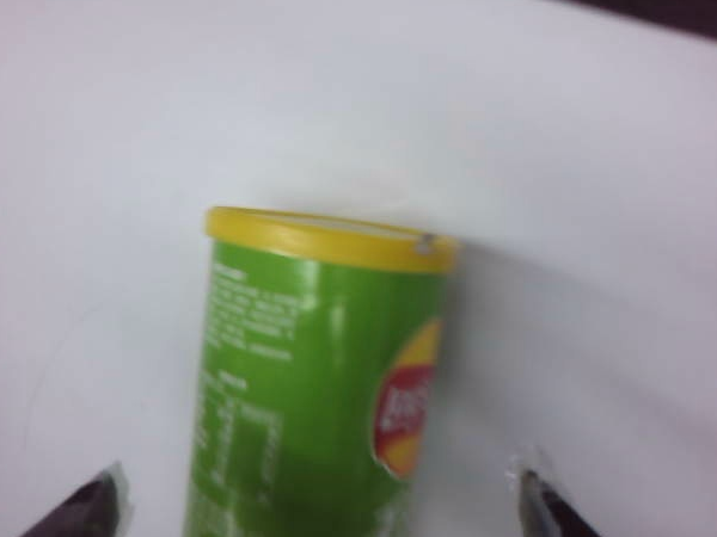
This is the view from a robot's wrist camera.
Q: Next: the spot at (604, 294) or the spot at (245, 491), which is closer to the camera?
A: the spot at (245, 491)
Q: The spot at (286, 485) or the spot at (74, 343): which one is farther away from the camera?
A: the spot at (74, 343)
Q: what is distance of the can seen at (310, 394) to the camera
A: 125 millimeters
